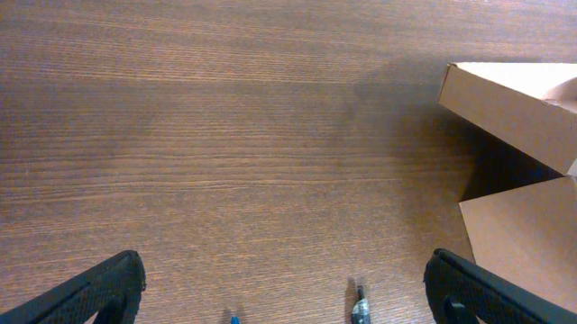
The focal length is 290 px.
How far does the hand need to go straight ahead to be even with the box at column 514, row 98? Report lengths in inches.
5.8 in
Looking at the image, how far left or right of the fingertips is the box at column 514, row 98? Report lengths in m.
right: 0.170 m
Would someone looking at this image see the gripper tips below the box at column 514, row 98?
yes
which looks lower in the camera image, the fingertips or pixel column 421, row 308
pixel column 421, row 308
